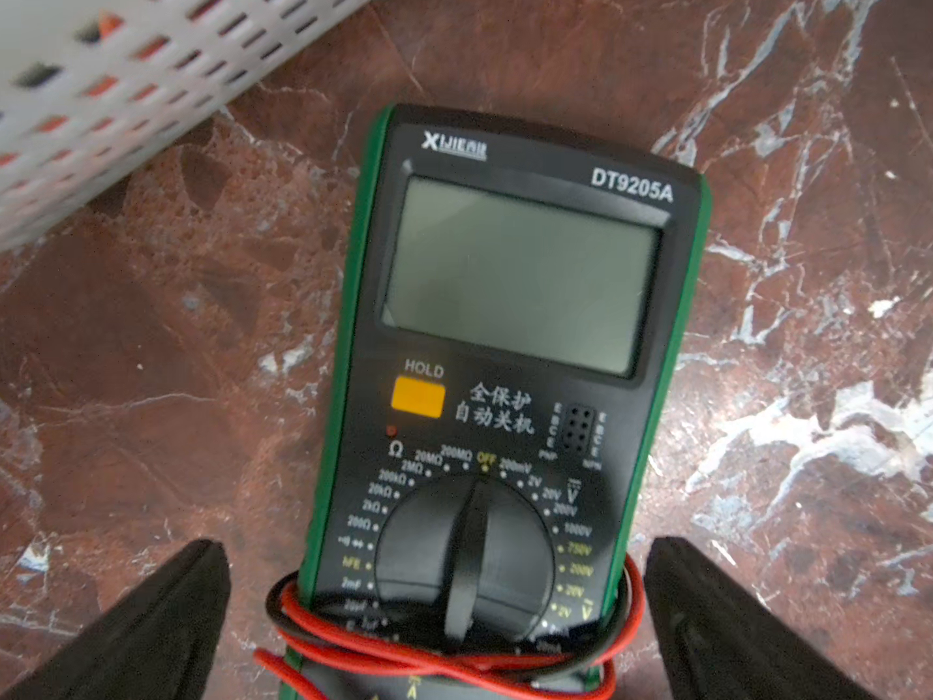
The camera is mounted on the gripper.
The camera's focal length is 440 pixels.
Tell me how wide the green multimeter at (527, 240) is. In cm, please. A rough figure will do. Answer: 8 cm
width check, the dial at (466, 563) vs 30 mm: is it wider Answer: Yes
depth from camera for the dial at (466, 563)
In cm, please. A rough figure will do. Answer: 11 cm
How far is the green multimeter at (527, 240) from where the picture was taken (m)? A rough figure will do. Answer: 0.11 m
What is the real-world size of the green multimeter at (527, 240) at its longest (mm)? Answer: 120 mm
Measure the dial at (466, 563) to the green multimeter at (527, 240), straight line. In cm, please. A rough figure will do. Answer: 7 cm
